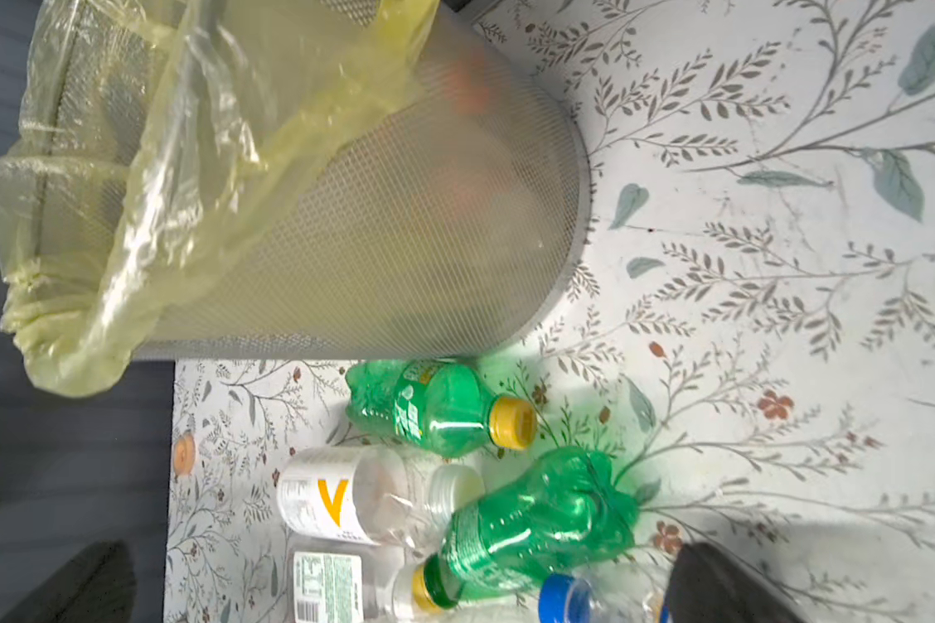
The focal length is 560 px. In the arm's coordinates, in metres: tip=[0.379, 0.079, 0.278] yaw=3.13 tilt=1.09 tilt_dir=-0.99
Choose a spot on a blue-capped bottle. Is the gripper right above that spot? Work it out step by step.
Blue-capped bottle: at (599, 606)
Where the gripper would land: (799, 508)
Gap right in the picture: about -0.100 m
Gap up in the picture: about -0.049 m
Picture right, in the arm's axes = (cos(yaw), sin(yaw)) = (cos(3.13), sin(3.13)) = (-1.000, 0.012)
Picture up, in the arm's axes = (-sin(yaw), cos(yaw)) = (-0.012, -1.000)
Move = gap right * picture right + gap up * picture up = -0.100 * (-1.000, 0.012) + (-0.049) * (-0.012, -1.000) = (0.101, 0.048) m
New position = tip + move = (0.379, 0.079) + (0.101, 0.048) = (0.480, 0.127) m
Length of the move = sqrt(0.101^2 + 0.048^2) = 0.112 m
Lined up (within 0.02 m)? 0.112 >= 0.02, so no
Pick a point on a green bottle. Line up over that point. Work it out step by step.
Green bottle: at (423, 403)
Where the gripper would land: (799, 508)
Gap right in the picture: about -0.193 m
Gap up in the picture: about 0.059 m
Picture right, in the arm's axes = (cos(yaw), sin(yaw)) = (cos(3.13), sin(3.13)) = (-1.000, 0.012)
Picture up, in the arm's axes = (-sin(yaw), cos(yaw)) = (-0.012, -1.000)
Move = gap right * picture right + gap up * picture up = -0.193 * (-1.000, 0.012) + 0.059 * (-0.012, -1.000) = (0.192, -0.061) m
New position = tip + move = (0.379, 0.079) + (0.192, -0.061) = (0.571, 0.018) m
Length of the move = sqrt(0.192^2 + (-0.061)^2) = 0.201 m
Already lined up (within 0.02 m)? 0.201 >= 0.02, so no
